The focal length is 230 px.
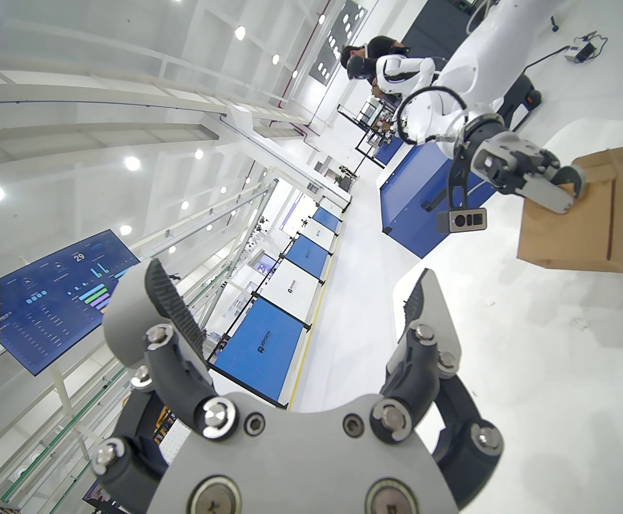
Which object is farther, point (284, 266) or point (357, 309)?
point (284, 266)

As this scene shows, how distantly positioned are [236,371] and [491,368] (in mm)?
3013

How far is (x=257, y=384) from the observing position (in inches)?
114.61

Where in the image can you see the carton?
[569,233]

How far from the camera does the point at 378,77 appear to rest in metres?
1.893

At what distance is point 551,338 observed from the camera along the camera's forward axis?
0.285 metres

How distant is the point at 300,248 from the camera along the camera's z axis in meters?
5.443

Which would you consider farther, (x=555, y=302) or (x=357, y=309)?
(x=357, y=309)

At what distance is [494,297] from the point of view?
407 millimetres

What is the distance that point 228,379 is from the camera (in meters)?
2.719

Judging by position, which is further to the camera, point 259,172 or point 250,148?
point 259,172

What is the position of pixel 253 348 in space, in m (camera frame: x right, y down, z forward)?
(-0.690, 1.181, 3.207)

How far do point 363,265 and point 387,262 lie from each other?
2.425 ft

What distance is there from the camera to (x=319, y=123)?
7.772 meters

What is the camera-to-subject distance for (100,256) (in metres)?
2.683

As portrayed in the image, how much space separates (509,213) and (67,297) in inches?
138.30

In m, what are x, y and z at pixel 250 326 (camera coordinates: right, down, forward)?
(-0.777, 0.928, 3.422)

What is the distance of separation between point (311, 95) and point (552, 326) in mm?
9473
